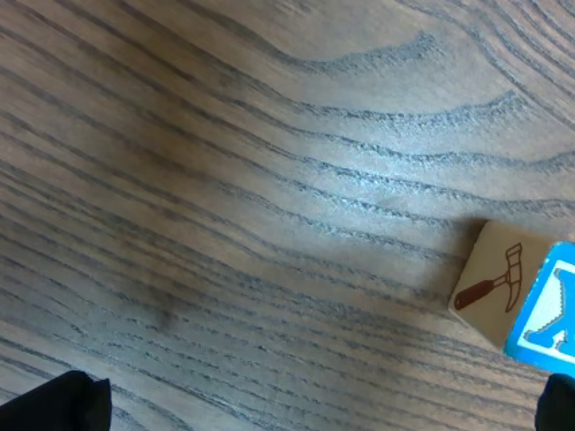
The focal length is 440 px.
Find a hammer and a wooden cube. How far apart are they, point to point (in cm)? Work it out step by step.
Hammer: at (474, 294), depth ≈ 12.4 cm
Wooden cube: at (546, 296), depth ≈ 10.5 cm
Gap in the image plane ≈ 1.0 cm
Depth gap = 12.4 − 10.5 = 1.9 cm
Distance = √(gap in the image plane² + depth gap²) = √(1.0² + 1.9²) = 2.1 cm
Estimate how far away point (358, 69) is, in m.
0.12
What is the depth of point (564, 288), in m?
0.10
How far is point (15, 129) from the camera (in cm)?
11.0
